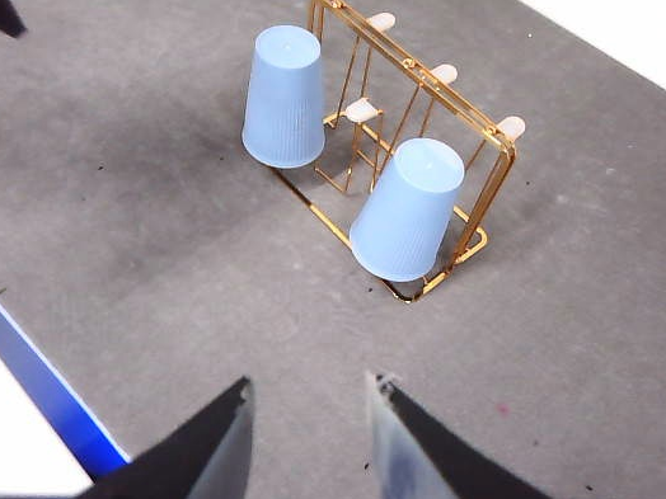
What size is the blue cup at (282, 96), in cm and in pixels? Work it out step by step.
Physical size ≈ 12.2 cm
Endpoints: (282, 26), (282, 168)
Size in the image = 168 - 26 = 142 px
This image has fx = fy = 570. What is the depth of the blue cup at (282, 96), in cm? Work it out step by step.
Distance from the camera = focal length * physical size / size in the image = 570 * 12.2 / 142 = 49.0 cm
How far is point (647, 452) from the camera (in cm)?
49.4
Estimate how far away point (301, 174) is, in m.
0.60
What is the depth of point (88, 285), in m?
0.51
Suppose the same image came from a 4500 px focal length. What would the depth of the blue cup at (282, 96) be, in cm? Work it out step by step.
Distance from the camera = focal length * physical size / size in the image = 4500 * 12.2 / 142 = 386.6 cm
